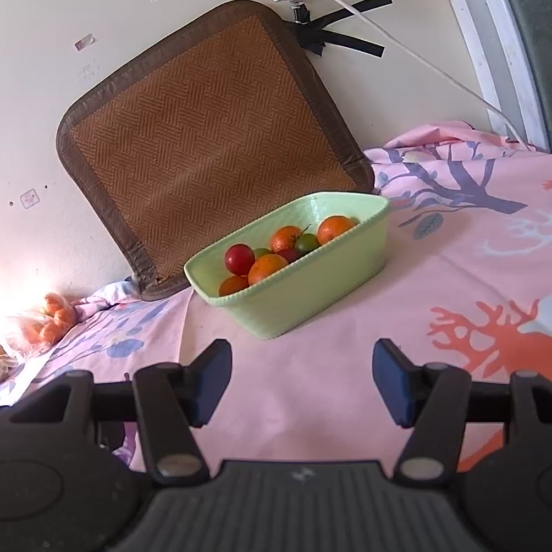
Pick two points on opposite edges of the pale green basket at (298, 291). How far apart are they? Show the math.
Actual span ~ 14.8 cm
Edges: (215, 306), (386, 211)
Span in pixels = sqrt((386 - 215)**2 + (306 - 211)**2) = 196 px
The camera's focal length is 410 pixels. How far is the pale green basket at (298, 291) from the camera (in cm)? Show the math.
Distance from the camera = focal length * actual span / span in pixels = 410 * 14.8 / 196 = 31.0 cm
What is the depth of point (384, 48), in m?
0.561
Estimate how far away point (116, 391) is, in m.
0.083
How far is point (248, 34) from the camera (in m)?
0.511
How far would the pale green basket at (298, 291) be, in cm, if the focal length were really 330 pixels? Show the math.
Distance from the camera = focal length * actual span / span in pixels = 330 * 14.8 / 196 = 24.9 cm
